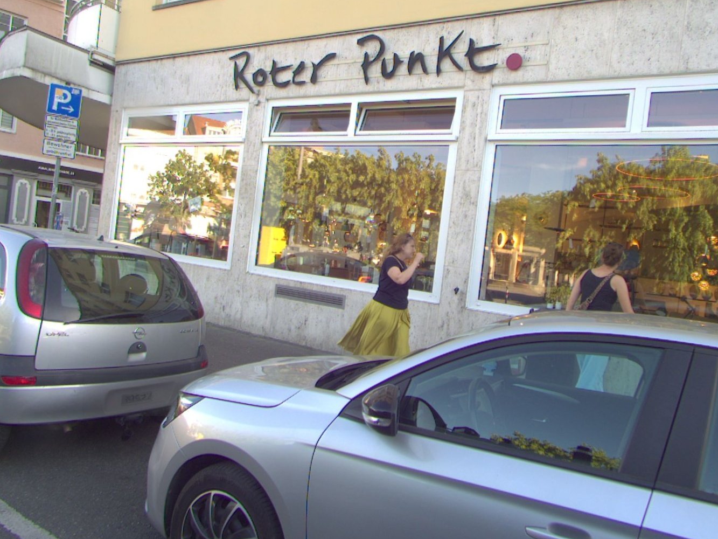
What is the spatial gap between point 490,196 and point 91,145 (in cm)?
1396

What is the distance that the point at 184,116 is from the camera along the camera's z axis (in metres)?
9.24

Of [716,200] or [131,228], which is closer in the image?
[131,228]

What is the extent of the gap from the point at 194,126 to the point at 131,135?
5.41 feet

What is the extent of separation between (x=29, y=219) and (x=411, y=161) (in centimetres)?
2050

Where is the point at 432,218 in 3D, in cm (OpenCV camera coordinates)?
(386, -255, 2751)

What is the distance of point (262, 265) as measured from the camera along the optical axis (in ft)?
27.7

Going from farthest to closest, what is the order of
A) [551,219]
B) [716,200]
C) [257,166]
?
[716,200] > [551,219] > [257,166]

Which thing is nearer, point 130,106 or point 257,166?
point 257,166

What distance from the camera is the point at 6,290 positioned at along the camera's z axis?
10.7 ft

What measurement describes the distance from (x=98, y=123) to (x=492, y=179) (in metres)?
9.76

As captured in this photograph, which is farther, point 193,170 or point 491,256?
point 193,170

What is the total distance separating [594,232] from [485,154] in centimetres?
1366

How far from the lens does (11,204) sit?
24.3 metres

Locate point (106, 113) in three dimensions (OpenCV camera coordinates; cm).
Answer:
(-522, -310, 1113)

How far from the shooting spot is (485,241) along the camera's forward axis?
635cm

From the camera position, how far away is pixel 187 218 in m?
9.72

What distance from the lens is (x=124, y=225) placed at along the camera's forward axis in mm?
10396

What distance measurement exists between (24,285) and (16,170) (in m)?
25.1

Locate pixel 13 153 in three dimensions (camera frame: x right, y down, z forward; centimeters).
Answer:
(-1542, -500, 2416)

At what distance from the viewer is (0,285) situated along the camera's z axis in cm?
339

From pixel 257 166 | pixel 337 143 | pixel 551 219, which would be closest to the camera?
pixel 337 143

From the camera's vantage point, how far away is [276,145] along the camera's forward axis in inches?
319
